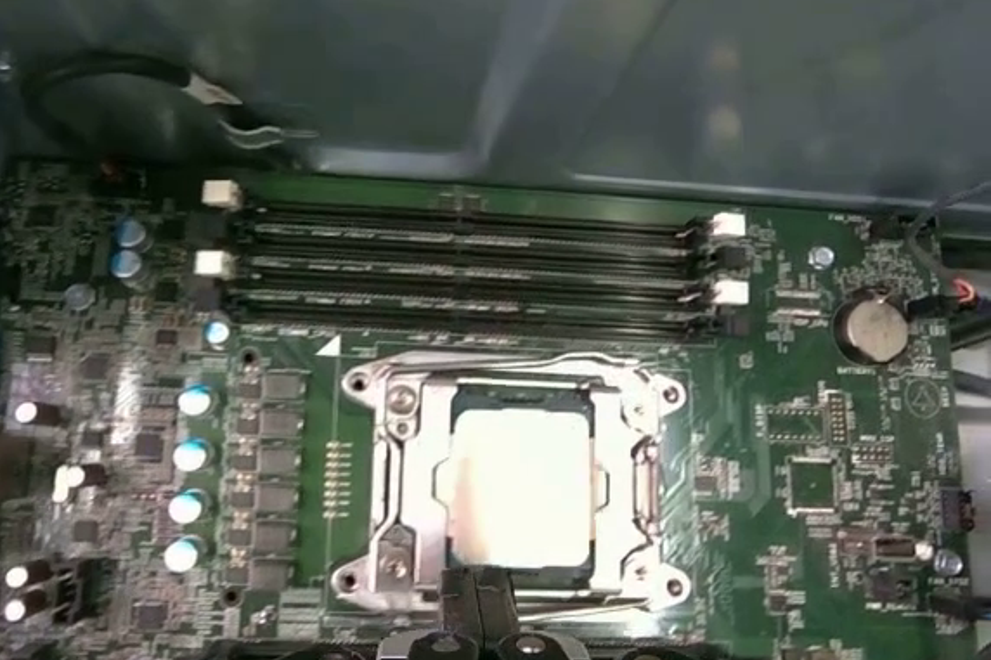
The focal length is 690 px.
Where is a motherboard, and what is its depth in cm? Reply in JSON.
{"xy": [291, 395], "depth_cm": 19.3}
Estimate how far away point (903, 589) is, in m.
0.202
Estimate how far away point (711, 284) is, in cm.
20.2
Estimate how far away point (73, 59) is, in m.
0.147
